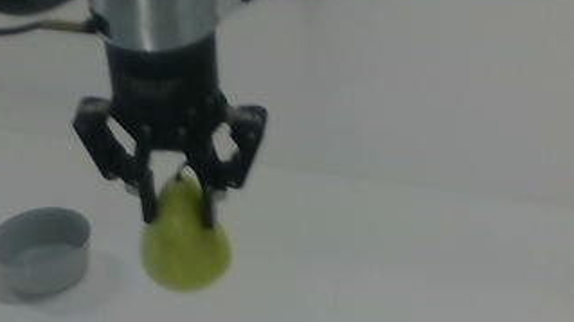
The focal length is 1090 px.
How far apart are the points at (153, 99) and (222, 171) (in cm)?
9.9
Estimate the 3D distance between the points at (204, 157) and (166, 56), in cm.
10.0
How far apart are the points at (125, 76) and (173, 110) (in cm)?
3.9
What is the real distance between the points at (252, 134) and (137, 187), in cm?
10.7
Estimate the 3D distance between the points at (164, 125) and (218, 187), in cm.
6.9
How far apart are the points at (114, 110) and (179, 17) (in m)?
0.116
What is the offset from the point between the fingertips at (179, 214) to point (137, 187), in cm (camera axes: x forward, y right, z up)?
-2.6, -3.1, 2.0
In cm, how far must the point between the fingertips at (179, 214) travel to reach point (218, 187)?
5.1
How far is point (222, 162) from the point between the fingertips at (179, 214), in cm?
6.3
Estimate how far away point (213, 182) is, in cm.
78.9
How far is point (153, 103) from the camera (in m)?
0.717
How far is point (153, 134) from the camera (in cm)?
77.0
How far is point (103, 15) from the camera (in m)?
0.680
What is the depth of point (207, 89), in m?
0.726
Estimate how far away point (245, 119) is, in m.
0.753
